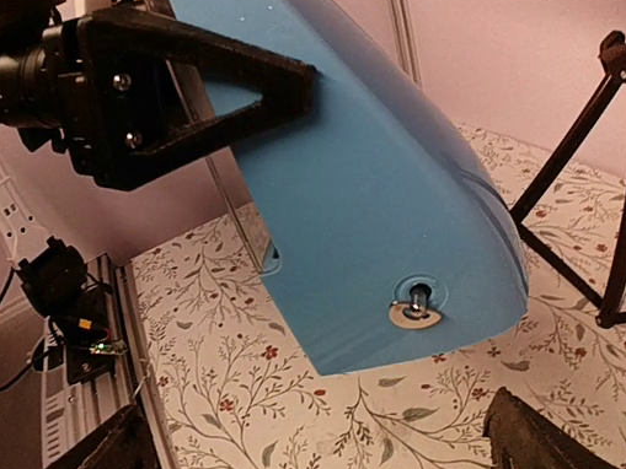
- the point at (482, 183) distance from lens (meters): 0.15
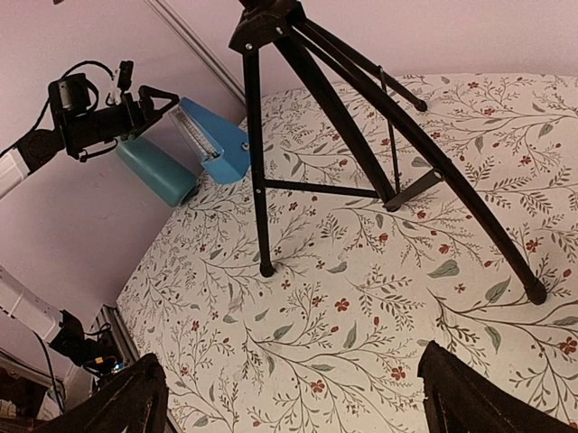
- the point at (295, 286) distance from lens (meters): 0.39
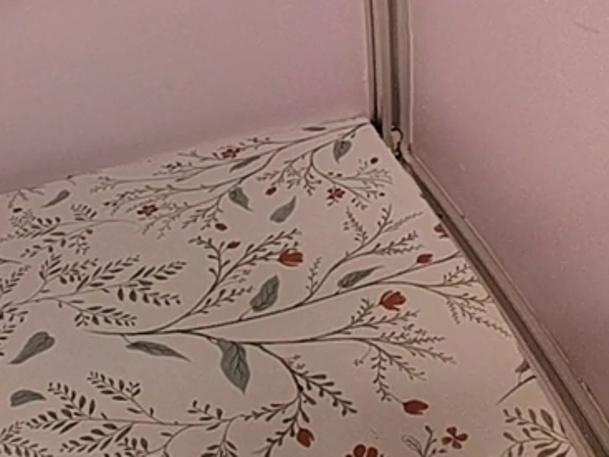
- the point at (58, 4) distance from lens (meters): 0.40
